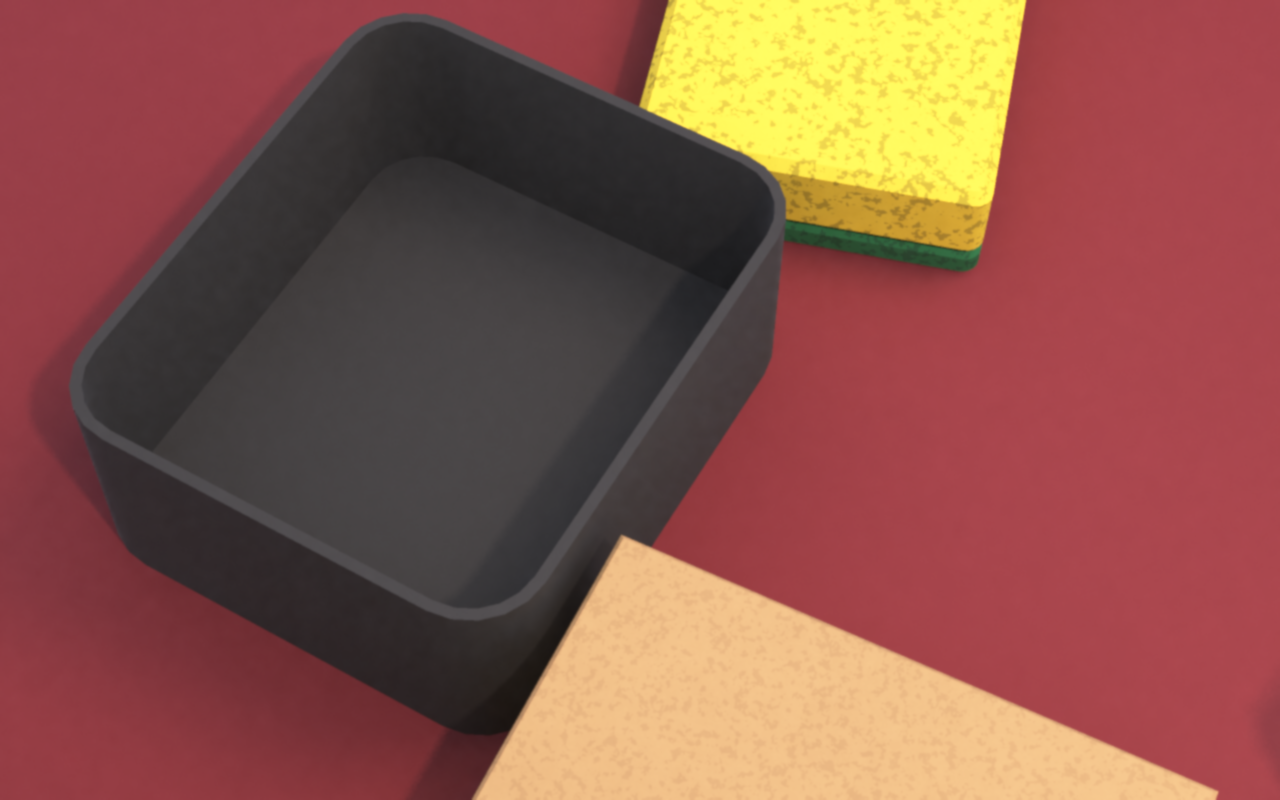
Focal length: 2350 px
In this image, the depth of the tray seen at (434, 362) is roughly 44.6 centimeters.
In this image, the depth of the spot at (164, 433) is roughly 43.6 centimeters.
In this image, the depth of the spot at (672, 545) is roughly 42.9 centimeters.
In this image, the depth of the spot at (624, 685) is roughly 37.0 centimeters.
In this image, the depth of the spot at (929, 606) is roughly 42.2 centimeters.
In this image, the depth of the spot at (689, 226) is roughly 44.6 centimeters.
The estimated distance from the spot at (946, 727) to the tray seen at (434, 362) is 13.2 centimeters.
